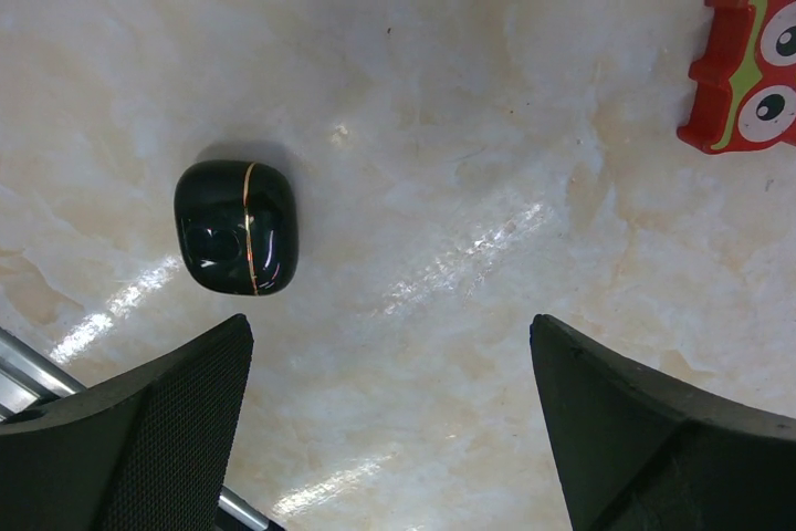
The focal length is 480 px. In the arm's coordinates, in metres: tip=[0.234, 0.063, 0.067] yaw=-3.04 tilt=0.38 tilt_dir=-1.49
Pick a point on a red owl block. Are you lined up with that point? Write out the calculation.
Red owl block: pixel (772, 72)
Going straight down, the gripper lands at: (390, 249)
Gap right in the picture ≈ 0.115 m
Gap up in the picture ≈ 0.072 m
Picture right, in the arm's axes = (cos(yaw), sin(yaw)) = (cos(-3.04), sin(-3.04)) = (-0.995, -0.101)
Picture up, in the arm's axes = (-sin(yaw), cos(yaw)) = (0.101, -0.995)
Move = gap right × picture right + gap up × picture up = 0.115 × (-0.995, -0.101) + 0.072 × (0.101, -0.995) = (-0.107, -0.083) m
New position = tip + move = (0.234, 0.063) + (-0.107, -0.083) = (0.127, -0.020) m
Length of the move = √((-0.107)² + (-0.083)²) = 0.135 m
Lined up (within 0.02 m)? 0.135 ≥ 0.02, so no
